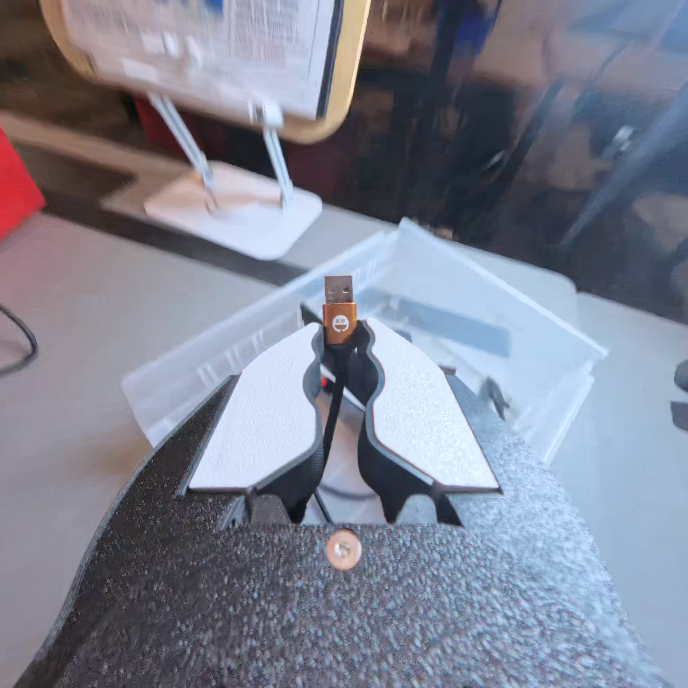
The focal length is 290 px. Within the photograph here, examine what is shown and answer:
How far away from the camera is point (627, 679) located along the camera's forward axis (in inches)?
1.54

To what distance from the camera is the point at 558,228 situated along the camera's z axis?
177.6cm

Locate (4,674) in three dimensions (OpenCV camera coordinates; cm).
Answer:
(-20.5, 20.0, 17.6)

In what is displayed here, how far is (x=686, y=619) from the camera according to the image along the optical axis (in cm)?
23.5

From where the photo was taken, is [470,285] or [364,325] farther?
[470,285]

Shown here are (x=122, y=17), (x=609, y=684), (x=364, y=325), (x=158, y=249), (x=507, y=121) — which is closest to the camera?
(x=609, y=684)

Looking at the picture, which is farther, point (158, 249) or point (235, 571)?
point (158, 249)

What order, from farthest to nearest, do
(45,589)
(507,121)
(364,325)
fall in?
(507,121), (45,589), (364,325)

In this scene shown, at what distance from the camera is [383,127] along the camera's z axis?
89.14 inches

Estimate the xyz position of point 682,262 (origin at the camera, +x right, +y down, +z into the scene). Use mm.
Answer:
(1986, -476, 1720)

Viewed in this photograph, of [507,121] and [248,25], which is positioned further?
[507,121]

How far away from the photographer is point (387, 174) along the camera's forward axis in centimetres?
195.7

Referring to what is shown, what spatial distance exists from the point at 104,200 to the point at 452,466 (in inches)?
22.78

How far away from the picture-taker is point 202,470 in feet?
0.22

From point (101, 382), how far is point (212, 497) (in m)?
0.30

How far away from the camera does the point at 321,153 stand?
5.116 ft

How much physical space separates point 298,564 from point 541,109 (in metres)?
1.86

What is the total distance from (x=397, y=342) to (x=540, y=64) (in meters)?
1.75

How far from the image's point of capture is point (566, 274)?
1552 millimetres

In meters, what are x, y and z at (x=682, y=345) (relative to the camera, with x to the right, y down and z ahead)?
(0.475, 0.003, 0.411)

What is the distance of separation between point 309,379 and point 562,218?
7.756 ft

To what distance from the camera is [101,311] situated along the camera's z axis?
1.063 feet

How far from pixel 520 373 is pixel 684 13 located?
1995 mm
